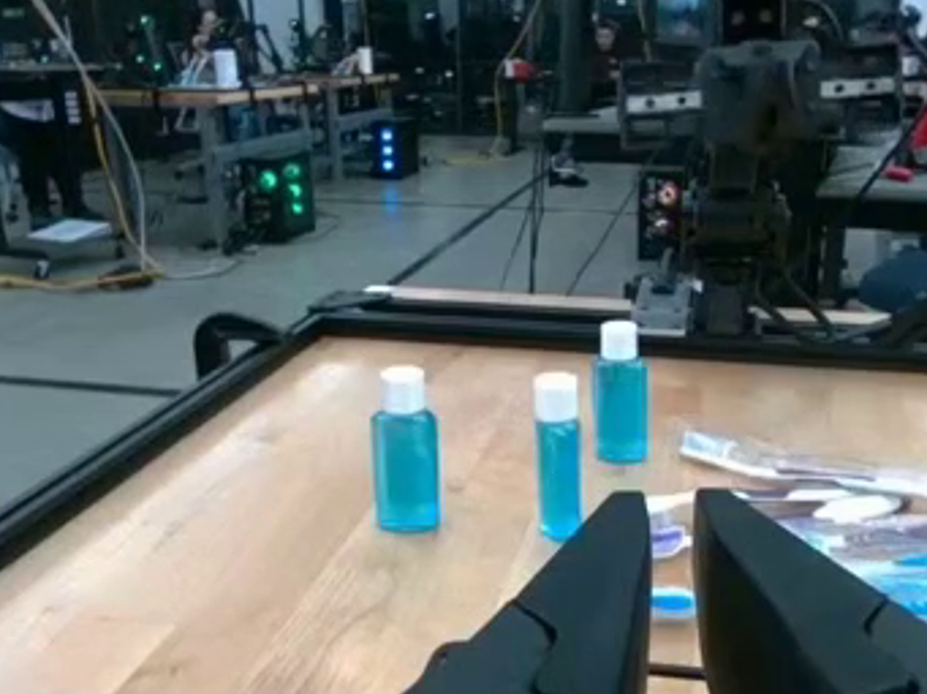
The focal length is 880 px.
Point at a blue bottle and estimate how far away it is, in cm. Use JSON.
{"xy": [403, 425], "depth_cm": 46.3}
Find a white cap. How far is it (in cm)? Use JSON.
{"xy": [555, 385], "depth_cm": 45.3}
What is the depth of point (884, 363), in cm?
73.9
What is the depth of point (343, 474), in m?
0.548
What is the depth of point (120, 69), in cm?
443.2
